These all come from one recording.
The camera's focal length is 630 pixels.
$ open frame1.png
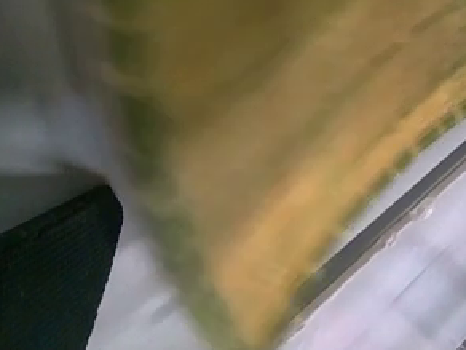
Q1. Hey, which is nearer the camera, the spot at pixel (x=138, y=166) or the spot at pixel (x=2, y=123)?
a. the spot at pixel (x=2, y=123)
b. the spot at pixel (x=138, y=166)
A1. a

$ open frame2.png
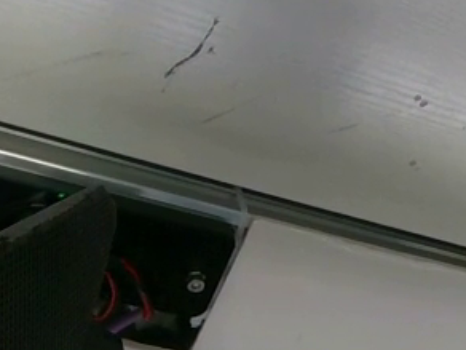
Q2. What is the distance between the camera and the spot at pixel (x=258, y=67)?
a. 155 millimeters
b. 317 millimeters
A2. b

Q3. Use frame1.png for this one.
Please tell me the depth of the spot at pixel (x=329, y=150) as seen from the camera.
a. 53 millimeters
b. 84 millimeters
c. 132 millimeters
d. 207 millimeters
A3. d

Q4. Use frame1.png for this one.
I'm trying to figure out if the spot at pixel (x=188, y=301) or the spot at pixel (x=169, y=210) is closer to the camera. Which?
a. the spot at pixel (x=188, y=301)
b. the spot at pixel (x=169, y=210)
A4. b

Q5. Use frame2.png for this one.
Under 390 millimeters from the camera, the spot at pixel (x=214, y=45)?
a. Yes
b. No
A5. a

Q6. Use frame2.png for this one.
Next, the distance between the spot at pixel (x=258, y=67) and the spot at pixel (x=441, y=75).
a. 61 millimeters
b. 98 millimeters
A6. b

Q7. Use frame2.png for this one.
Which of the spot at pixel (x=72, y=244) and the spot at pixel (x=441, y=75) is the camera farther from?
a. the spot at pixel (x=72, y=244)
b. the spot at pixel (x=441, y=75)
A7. b

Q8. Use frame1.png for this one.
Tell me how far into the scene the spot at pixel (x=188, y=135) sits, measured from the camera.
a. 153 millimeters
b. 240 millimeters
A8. a

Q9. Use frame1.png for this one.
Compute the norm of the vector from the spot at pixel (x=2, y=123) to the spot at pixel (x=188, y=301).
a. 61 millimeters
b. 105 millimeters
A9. b

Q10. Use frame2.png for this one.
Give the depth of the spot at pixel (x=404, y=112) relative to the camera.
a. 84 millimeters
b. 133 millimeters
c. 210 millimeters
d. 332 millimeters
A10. d

